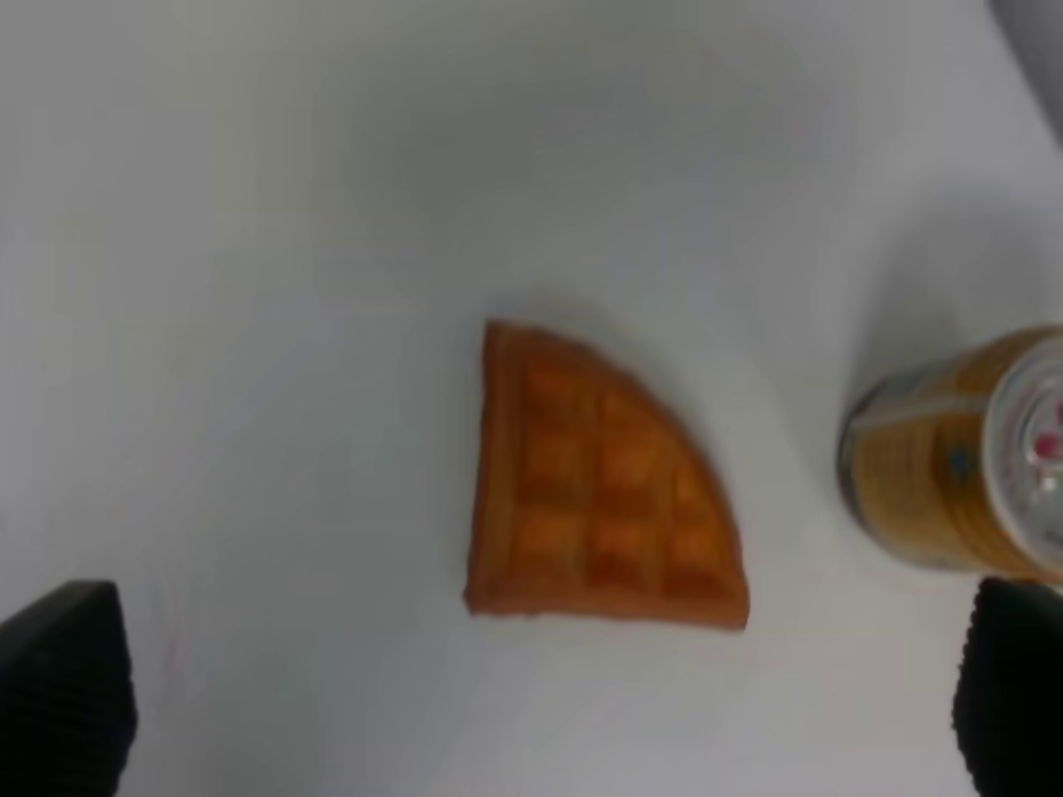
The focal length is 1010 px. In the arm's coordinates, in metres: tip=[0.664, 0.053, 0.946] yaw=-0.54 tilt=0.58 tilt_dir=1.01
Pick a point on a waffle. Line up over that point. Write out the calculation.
Waffle: pixel (603, 518)
Spot straight below the gripper: (513, 615)
Offset right in the picture ≈ 0.025 m
Offset up in the picture ≈ 0.025 m
Picture right, in the arm's axes = (cos(yaw), sin(yaw)) = (cos(-0.54), sin(-0.54)) = (0.858, -0.514)
Picture up, in the arm's axes = (-sin(yaw), cos(yaw)) = (0.514, 0.858)
Move = offset right × picture right + offset up × picture up = 0.025 × (0.858, -0.514) + 0.025 × (0.514, 0.858) = (0.034, 0.009) m
Goal = tip + move = (0.664, 0.053) + (0.034, 0.009) = (0.698, 0.062) m
Distance to move = √(0.034² + 0.009²) = 0.035 m
Lined up to begin with (within 0.02 m)? 0.035 ≥ 0.02, so no
